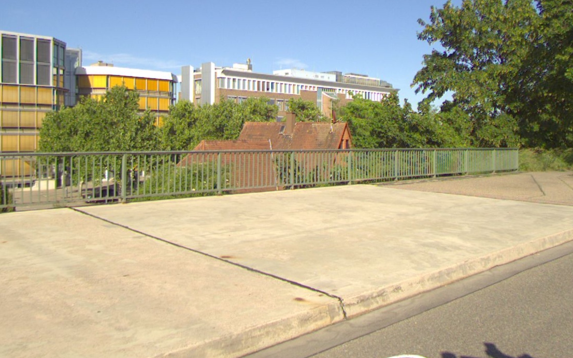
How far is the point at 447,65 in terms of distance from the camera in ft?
102

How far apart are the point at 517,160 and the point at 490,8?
9509 mm

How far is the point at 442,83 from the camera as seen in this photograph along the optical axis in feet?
112

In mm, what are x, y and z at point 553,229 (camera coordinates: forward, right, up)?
(8303, 4015, -717)

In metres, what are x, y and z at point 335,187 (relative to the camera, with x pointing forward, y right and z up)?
(13.14, 1.22, -0.19)

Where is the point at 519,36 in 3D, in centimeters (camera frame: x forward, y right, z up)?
(2956, 1298, 775)

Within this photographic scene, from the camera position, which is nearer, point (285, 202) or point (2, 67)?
point (285, 202)

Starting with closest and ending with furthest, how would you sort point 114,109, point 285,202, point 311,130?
point 285,202 → point 311,130 → point 114,109

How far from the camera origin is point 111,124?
2188 inches

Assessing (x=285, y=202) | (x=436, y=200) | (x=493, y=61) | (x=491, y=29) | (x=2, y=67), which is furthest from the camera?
(x=2, y=67)

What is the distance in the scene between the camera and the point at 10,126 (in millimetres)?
71915

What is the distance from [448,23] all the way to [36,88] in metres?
65.2

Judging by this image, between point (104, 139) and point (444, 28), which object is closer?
point (444, 28)

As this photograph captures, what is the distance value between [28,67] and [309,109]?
42.8 meters

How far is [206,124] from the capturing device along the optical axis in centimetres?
6979

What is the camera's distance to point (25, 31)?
7206 cm

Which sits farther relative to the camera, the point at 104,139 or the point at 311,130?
the point at 104,139

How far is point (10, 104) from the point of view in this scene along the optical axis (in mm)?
71712

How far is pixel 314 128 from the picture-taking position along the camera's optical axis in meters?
40.3

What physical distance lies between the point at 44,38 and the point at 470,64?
65.9 meters

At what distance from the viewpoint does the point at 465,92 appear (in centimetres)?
2919

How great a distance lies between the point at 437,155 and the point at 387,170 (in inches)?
116

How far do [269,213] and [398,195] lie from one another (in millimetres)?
4244
